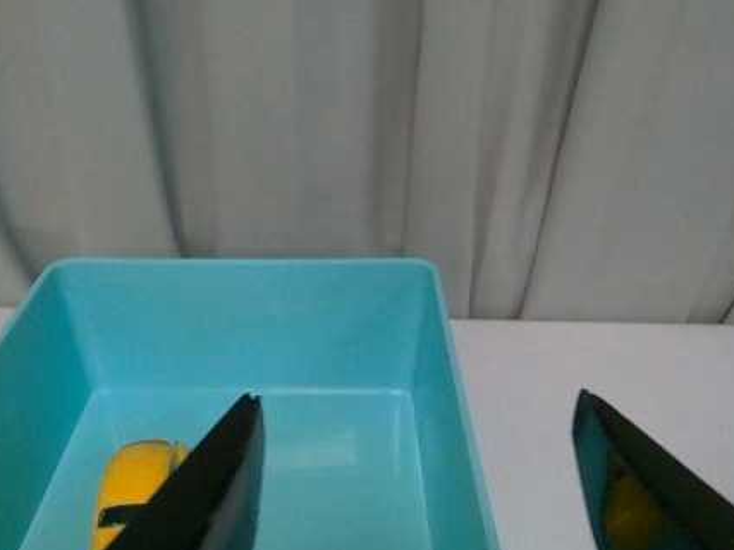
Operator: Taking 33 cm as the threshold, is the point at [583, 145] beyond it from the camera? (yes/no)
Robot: Yes.
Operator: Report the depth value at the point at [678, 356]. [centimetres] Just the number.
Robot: 51.9
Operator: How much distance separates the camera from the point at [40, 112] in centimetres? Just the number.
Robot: 45.0
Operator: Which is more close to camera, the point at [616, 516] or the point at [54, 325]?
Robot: point at [616, 516]
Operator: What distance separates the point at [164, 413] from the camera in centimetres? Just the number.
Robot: 44.9
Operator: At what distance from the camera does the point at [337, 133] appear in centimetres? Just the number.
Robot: 44.7
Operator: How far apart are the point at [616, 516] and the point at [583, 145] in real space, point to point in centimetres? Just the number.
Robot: 39.5
